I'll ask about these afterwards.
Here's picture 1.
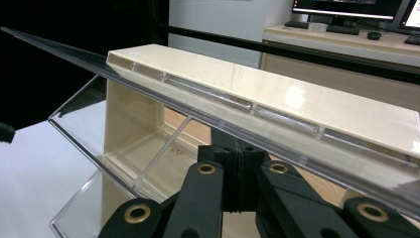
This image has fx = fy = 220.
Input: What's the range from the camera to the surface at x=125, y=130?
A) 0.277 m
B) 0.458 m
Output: A
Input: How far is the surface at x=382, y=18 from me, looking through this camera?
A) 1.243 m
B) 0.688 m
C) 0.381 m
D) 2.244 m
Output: A
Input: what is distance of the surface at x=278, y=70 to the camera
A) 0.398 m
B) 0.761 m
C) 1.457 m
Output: C
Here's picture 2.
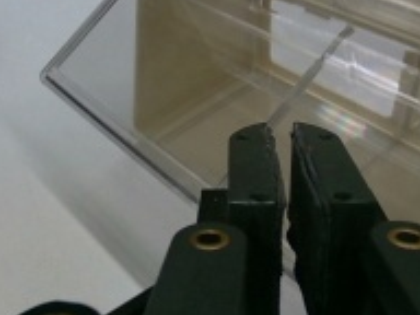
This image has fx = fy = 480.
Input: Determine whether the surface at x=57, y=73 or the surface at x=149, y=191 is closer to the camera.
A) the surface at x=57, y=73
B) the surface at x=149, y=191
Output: A
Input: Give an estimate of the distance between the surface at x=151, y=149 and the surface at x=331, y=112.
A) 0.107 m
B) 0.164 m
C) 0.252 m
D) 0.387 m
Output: B
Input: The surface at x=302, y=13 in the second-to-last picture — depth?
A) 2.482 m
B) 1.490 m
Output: B
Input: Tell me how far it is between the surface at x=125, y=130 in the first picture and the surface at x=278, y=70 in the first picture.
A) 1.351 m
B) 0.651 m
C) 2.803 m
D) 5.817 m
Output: A
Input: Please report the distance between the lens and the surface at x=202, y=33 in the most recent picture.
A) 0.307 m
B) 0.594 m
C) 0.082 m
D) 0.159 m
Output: A
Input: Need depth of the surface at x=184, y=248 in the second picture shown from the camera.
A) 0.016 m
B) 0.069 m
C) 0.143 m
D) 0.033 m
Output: B
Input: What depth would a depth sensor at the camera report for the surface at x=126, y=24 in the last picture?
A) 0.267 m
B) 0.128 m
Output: A
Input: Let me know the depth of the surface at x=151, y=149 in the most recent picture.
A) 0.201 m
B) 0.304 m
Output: A
